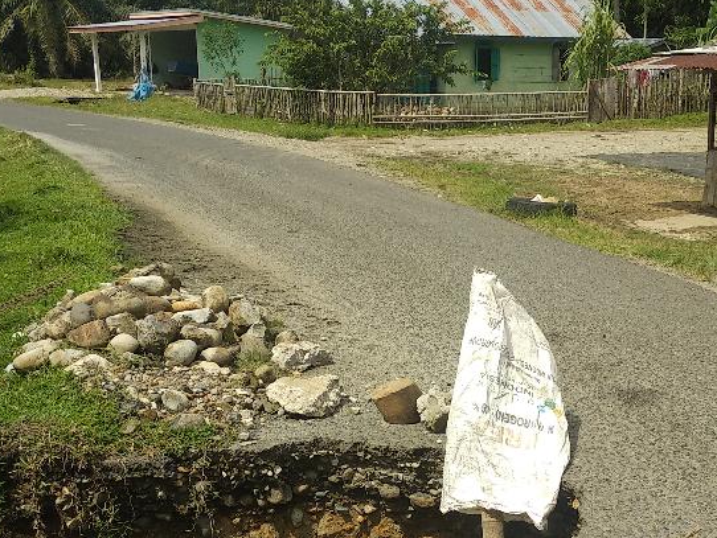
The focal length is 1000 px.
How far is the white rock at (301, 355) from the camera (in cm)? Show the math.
Opposite edges: (270, 359), (330, 354)
Actual size ≈ 35.0 cm
Size in pixels = √((330 - 270)² + (359 - 354)²) = 60 px
Depth = focal length · actual size / size in pixels = 1000 · 35.0 / 60 = 583.3 cm
